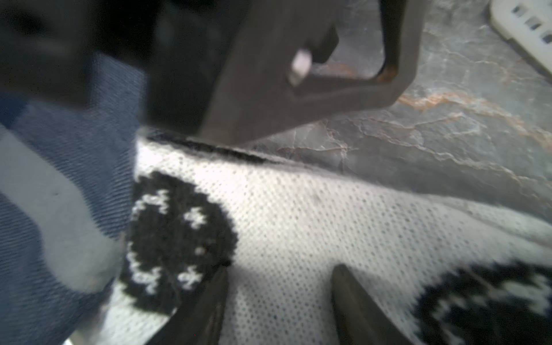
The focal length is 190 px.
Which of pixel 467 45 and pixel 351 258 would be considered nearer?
pixel 351 258

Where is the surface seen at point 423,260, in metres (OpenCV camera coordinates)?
(0.060, 0.034, 0.078)

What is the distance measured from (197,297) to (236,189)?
0.041 meters

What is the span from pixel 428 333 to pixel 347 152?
8.8 cm

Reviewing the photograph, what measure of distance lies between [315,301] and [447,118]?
133 millimetres

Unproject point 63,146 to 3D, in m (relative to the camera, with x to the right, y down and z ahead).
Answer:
(-0.139, -0.014, 0.127)

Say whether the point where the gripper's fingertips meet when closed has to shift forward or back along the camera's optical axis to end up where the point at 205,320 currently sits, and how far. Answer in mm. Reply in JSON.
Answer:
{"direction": "back", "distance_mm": 24}

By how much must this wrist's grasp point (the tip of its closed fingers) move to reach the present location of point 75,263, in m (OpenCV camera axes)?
(-0.109, -0.003, 0.009)

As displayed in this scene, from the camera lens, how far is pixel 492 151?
12.0cm

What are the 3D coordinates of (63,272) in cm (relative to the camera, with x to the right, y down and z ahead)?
(-11.3, 5.1, 10.2)

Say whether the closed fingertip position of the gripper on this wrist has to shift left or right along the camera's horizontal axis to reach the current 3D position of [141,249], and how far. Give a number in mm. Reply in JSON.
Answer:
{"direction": "left", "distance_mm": 62}

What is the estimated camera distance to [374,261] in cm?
8.1

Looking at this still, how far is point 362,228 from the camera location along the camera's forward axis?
8.3cm

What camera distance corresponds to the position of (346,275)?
0.083 meters

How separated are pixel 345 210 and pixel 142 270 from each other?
0.310ft

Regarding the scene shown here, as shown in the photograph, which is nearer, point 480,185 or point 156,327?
point 156,327

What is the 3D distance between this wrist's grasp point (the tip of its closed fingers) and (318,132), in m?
0.087

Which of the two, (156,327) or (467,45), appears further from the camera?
(467,45)

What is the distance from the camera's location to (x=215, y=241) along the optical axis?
0.088m

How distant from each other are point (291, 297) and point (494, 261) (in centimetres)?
7.9

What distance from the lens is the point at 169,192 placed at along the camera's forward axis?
91 mm

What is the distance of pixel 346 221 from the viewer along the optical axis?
84 millimetres

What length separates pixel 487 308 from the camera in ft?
0.231

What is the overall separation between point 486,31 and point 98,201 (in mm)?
272

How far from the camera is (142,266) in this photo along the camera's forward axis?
0.087 metres
